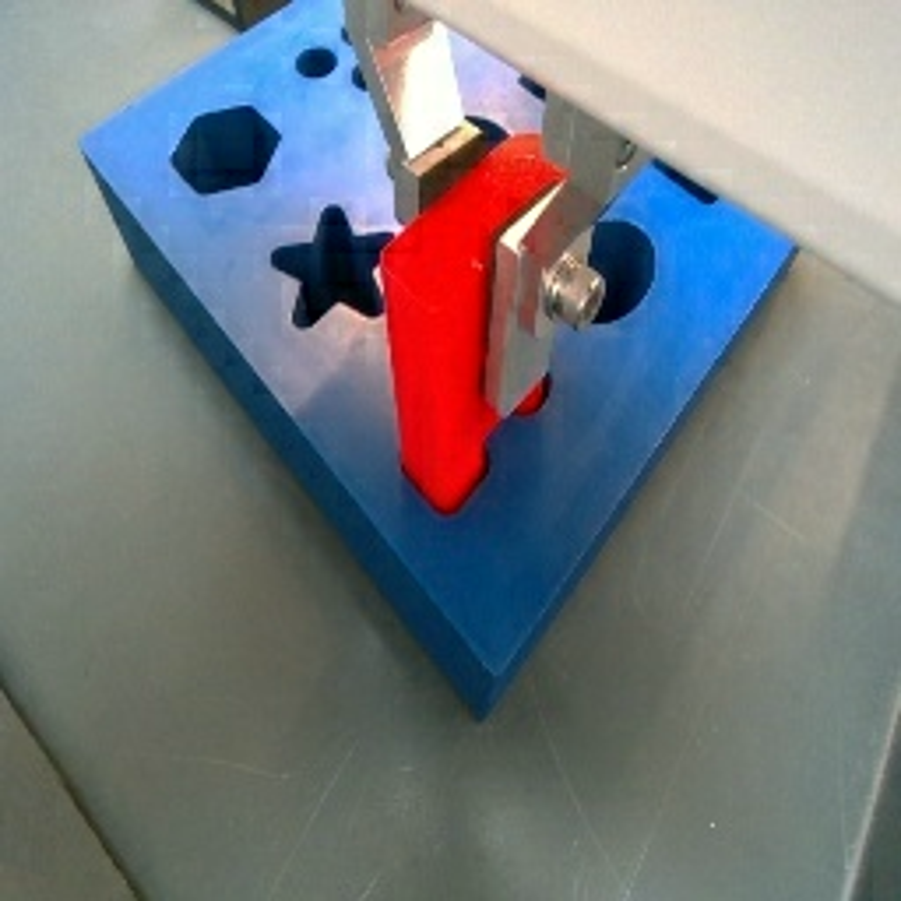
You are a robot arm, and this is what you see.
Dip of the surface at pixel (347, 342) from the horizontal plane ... 0 deg
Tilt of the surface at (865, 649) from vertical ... 90 deg
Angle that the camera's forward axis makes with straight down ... 31 deg
